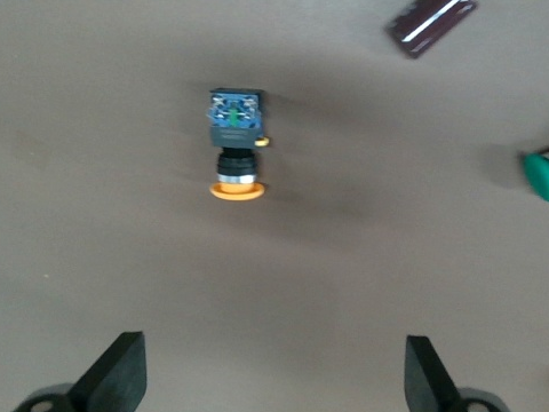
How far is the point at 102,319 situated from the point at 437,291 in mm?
302

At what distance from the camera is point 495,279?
35.9 cm

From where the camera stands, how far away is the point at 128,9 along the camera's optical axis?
12.26 inches

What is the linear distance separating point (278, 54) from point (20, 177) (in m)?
0.235

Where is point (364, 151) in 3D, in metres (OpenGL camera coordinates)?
(0.068, 0.041, -0.330)

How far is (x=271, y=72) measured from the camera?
316 millimetres

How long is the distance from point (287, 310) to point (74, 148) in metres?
0.221

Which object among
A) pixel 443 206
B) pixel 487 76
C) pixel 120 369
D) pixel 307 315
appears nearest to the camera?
pixel 120 369

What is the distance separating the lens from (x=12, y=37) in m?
0.329

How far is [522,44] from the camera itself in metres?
0.286

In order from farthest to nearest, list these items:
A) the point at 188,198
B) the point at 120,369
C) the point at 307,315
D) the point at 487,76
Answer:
the point at 307,315, the point at 188,198, the point at 487,76, the point at 120,369

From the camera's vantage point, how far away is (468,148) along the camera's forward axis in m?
0.319

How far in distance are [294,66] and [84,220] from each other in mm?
217

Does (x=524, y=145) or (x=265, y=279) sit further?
(x=265, y=279)

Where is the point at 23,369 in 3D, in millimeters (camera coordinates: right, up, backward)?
(-244, -159, -457)

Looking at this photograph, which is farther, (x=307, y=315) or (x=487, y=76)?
(x=307, y=315)

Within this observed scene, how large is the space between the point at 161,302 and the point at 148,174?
12.1 cm

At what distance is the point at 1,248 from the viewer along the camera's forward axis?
40.4 cm

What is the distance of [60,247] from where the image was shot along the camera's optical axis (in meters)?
0.396

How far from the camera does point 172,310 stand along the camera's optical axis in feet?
1.341

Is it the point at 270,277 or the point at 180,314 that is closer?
the point at 270,277

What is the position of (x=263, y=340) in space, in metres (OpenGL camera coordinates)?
(-0.009, -0.122, -0.410)

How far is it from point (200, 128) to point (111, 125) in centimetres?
7.0
